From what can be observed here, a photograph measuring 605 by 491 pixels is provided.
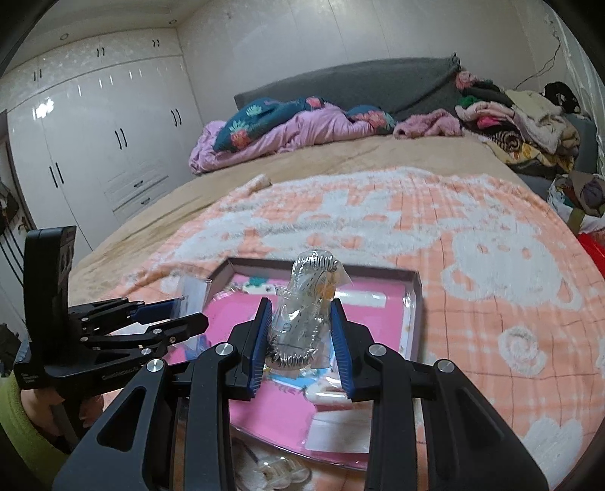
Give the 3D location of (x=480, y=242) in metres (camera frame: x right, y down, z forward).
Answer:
(0.307, -0.010, 0.309)

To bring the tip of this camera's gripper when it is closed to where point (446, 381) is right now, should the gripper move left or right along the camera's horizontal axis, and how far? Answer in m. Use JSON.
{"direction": "right", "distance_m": 0.044}

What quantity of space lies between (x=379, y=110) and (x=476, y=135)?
2.177 ft

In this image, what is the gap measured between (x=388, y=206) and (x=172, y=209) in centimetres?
93.8

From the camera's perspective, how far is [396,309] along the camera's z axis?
0.26 meters

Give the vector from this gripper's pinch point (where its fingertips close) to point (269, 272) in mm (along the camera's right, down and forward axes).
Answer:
(-50, 2, 234)

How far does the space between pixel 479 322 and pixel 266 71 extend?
259.8 centimetres

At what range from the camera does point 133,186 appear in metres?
1.85

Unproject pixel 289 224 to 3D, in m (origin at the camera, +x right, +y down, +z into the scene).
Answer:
(-0.023, -0.051, 0.505)

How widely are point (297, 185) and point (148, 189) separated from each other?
2.09 meters

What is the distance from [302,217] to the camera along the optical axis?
532mm

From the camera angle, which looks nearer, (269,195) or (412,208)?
(412,208)

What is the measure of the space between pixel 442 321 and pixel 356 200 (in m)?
0.38

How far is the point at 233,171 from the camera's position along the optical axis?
1333 mm

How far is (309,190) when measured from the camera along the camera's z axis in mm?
677

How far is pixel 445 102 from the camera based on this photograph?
127.8cm

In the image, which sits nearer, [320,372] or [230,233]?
[320,372]

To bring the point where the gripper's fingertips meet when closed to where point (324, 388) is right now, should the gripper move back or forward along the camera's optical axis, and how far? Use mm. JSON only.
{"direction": "forward", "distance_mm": 49}

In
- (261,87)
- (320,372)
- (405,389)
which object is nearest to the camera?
(405,389)

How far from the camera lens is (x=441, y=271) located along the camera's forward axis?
0.948 feet

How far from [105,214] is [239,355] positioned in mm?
2405

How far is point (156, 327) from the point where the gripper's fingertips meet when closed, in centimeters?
11.0

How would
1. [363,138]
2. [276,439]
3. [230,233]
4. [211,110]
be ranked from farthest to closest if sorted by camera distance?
1. [211,110]
2. [363,138]
3. [230,233]
4. [276,439]

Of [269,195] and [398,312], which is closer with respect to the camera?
[398,312]

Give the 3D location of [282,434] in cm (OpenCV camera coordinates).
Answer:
(-1.7, 17.6, 16.7)

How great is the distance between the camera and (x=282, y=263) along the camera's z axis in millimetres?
346

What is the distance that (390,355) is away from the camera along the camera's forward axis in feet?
0.22
